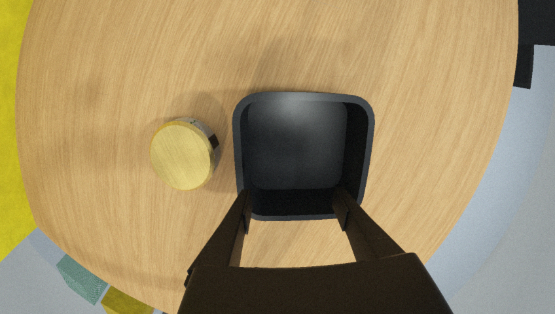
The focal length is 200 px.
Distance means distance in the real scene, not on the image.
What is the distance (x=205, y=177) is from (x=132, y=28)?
0.226 meters

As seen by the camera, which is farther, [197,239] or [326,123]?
[197,239]

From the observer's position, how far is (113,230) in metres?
0.290

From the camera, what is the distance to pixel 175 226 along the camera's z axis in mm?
281

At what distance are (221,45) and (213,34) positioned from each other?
1.8 centimetres

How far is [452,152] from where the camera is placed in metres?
0.251

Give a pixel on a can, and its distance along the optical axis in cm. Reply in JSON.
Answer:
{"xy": [184, 153], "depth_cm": 20.6}

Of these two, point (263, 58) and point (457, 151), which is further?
point (457, 151)

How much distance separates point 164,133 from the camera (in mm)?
198

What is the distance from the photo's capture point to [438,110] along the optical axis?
0.229 meters

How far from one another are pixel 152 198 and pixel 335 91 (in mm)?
295

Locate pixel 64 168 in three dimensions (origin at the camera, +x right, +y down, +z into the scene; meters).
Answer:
(-0.425, 0.023, 0.245)

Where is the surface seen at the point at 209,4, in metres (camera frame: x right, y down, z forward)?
(-0.080, -0.180, 0.183)

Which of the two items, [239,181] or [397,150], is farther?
[397,150]

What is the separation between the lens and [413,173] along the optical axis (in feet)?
0.854

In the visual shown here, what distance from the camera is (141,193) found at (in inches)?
10.31

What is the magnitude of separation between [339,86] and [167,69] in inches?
8.20

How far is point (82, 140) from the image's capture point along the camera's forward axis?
9.05 inches

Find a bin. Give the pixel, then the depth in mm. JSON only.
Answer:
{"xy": [301, 152], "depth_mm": 242}
